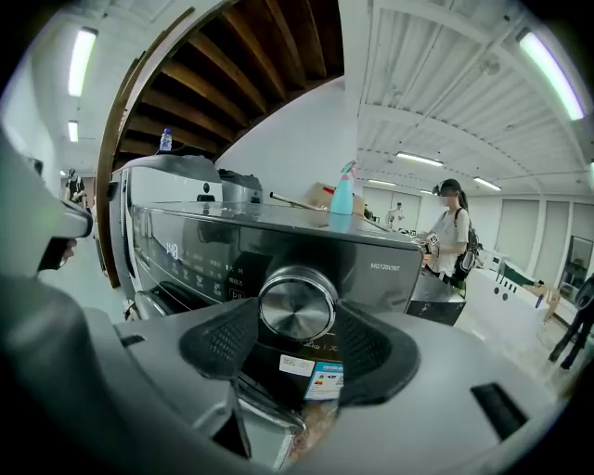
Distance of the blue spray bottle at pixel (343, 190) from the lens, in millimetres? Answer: Somewhere near 489 millimetres.
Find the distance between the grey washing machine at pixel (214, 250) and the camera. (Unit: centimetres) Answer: Around 13.2 centimetres.
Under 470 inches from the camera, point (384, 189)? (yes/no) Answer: yes
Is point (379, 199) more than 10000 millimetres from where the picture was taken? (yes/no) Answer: no
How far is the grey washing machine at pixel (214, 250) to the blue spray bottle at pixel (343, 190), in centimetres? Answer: Around 47.1 centimetres, point to point.
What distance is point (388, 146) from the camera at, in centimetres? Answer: About 274.1 centimetres from the camera.
